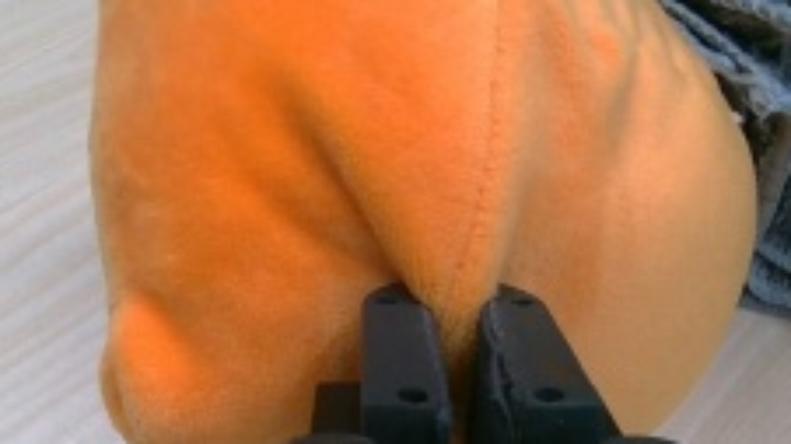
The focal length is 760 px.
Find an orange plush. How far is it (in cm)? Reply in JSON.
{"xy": [411, 106], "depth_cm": 9.6}
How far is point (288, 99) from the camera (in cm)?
9.8
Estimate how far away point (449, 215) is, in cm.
9.7
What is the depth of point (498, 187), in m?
0.097
